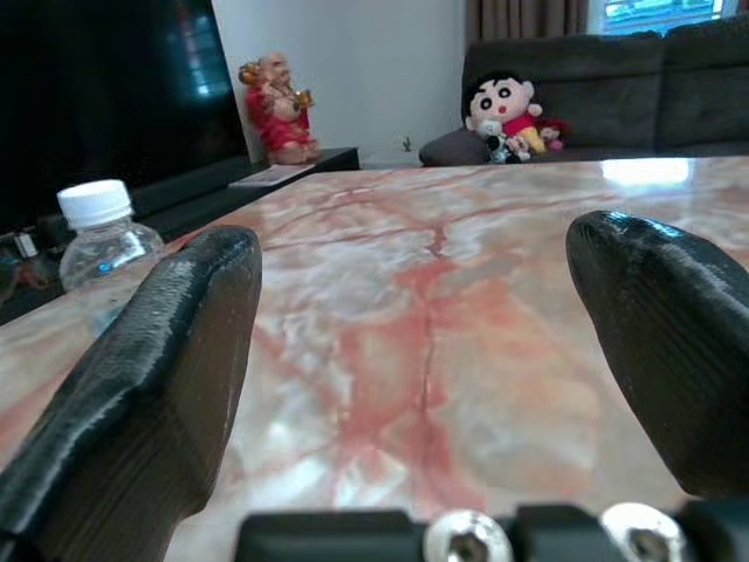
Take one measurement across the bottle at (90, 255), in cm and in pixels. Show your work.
Real size ~ 4.6 cm
Opposite edges: (60, 275), (140, 224)
Size in pixels = sqrt((140 - 60)**2 + (275 - 224)**2) = 95 px
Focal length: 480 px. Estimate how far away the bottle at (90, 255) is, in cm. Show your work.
Distance = focal length * real size / size in pixels = 480 * 4.6 / 95 = 23.2 cm
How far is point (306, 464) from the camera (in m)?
0.23
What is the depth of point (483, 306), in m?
0.35
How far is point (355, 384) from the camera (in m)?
0.29
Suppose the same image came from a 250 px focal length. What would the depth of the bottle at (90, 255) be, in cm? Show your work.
Distance = focal length * real size / size in pixels = 250 * 4.6 / 95 = 12.1 cm
